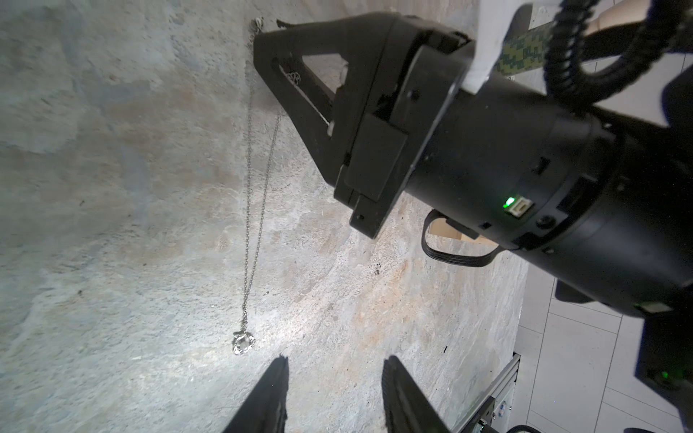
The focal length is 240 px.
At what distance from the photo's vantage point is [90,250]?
0.108m

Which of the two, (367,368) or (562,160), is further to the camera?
(367,368)

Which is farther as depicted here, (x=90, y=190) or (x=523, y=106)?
(x=90, y=190)

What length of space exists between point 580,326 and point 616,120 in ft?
2.514

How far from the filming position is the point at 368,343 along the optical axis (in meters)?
0.245

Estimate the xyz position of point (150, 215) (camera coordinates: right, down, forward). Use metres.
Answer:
(-0.092, -0.005, 0.119)

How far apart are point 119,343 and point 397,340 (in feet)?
0.815

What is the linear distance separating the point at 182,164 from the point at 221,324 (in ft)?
0.296

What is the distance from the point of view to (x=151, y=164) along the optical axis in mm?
117

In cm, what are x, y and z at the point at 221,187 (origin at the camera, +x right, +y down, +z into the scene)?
(-6.5, -2.1, 13.7)

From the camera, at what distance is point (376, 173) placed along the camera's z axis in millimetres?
90

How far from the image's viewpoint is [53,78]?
0.094 m

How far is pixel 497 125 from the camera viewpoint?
0.271 feet

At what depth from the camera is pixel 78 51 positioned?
0.097 meters

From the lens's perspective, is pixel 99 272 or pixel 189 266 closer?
pixel 99 272

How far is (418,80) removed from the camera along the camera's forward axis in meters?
0.075

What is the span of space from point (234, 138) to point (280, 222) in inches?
2.18
